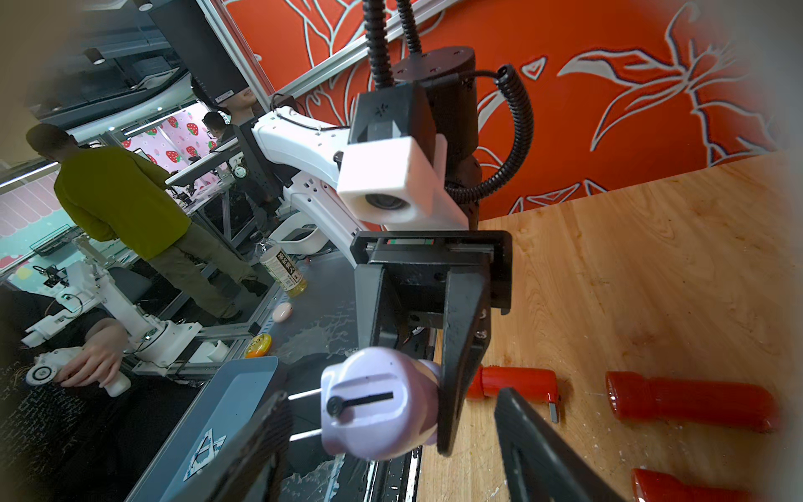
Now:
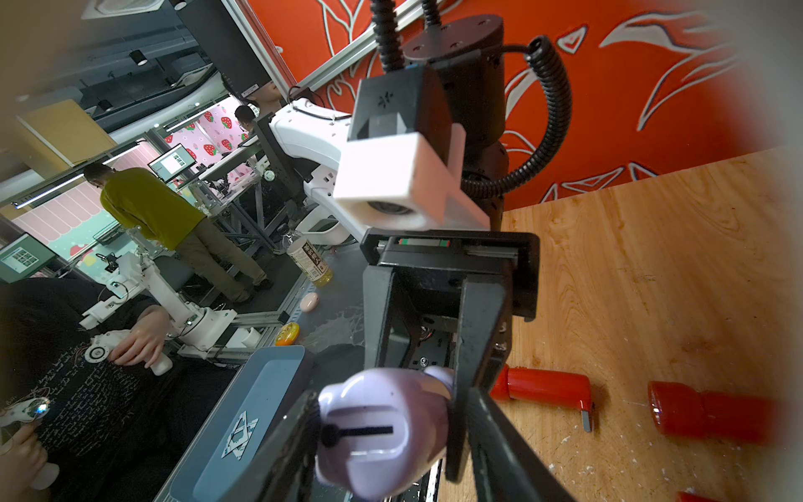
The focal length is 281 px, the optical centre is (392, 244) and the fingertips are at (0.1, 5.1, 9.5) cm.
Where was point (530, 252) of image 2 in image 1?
[504, 247]
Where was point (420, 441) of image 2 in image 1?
[416, 406]
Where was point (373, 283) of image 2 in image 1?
[364, 279]
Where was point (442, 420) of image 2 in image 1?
[433, 395]
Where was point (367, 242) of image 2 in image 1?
[357, 244]
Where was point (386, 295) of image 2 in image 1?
[377, 289]
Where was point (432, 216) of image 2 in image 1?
[423, 209]
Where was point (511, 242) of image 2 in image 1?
[487, 238]
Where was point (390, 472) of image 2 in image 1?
[392, 430]
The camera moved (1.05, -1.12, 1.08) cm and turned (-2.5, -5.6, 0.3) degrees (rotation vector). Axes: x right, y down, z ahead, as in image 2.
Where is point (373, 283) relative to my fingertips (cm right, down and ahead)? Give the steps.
In image 1: (364, 279)
Lens distortion: small
Without the rotation = (364, 279) rotated by (2.5, 5.6, -0.3) degrees = (392, 267)
Shift in x = 392 - 373 = 19 px
Pixels from centre = 392 - 392 = 0 px
Depth = (focal length * move right - pixels from centre * move ahead) / shift = (281 * 1.05 - 0 * 1.08) / 19 = (295.05 - 0) / 19 = 295.05 / 19 = 15.5 cm
Right of the camera ~ -1.1 cm
Down from the camera ~ 2.0 cm
From the fingertips = (right, down, depth) - fingertips = (-1.1, 2.0, 15.5) - (0.1, 5.1, 9.5) = (-1.2, -3.1, 6.0) cm
Would the fingertips close on that exact spot? no
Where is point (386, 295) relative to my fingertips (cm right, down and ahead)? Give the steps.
In image 1: (377, 289)
Lens distortion: small
Without the rotation = (377, 289) rotated by (2.5, 5.6, -0.3) degrees = (405, 276)
Shift in x = 405 - 386 = 19 px
Pixels from centre = 405 - 392 = 13 px
Depth = (focal length * move right - pixels from centre * move ahead) / shift = (281 * 1.05 - 13 * 1.08) / 19 = (295.05 - 14.04) / 19 = 281.01 / 19 = 14.8 cm
Right of the camera ~ -0.4 cm
Down from the camera ~ 2.5 cm
From the fingertips = (right, down, depth) - fingertips = (-0.4, 2.5, 14.8) - (0.1, 5.1, 9.5) = (-0.5, -2.6, 5.3) cm
Would the fingertips close on that exact spot? no
